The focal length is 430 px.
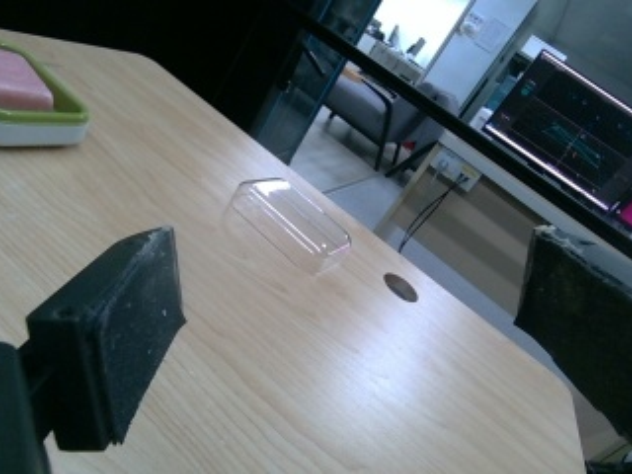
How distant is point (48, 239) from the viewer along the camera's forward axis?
0.301m

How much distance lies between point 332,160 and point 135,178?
97.49 inches

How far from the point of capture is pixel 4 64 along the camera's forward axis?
14.37 inches

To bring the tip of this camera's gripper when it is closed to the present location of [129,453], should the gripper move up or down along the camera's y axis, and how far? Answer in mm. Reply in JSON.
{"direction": "down", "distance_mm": 101}

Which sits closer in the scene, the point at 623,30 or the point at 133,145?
the point at 133,145

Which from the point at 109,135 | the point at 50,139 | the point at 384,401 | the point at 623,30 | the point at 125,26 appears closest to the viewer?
the point at 384,401

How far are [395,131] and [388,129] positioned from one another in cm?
11.1

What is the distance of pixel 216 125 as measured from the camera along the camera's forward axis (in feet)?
2.099

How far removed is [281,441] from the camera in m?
0.261

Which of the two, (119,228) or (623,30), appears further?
(623,30)

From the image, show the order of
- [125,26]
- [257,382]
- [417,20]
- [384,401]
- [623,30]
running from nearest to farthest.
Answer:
[257,382], [384,401], [125,26], [623,30], [417,20]

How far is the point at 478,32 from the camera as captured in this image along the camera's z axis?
357.3 cm

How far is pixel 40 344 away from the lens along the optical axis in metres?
0.063

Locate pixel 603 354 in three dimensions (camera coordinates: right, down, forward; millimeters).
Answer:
(52, 21, 76)

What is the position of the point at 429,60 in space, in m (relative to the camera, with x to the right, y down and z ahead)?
(1.005, -1.562, 3.755)

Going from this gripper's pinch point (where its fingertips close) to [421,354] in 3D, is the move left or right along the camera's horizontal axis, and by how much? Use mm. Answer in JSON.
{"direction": "right", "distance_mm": 91}

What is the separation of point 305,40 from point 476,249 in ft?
3.511

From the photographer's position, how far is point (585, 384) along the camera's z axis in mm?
80

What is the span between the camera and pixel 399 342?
0.412 meters

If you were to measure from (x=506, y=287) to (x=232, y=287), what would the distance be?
1671 mm

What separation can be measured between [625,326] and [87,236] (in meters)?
0.337

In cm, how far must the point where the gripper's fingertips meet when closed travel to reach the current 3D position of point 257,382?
20.5

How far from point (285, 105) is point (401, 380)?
4.637 feet

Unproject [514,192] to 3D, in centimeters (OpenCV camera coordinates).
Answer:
(75.8, -16.9, 161.4)

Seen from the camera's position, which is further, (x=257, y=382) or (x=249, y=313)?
(x=249, y=313)

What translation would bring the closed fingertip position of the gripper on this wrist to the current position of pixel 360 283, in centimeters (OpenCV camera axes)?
(3.7, 4.4, 35.5)

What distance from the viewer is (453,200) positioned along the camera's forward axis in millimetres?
1778
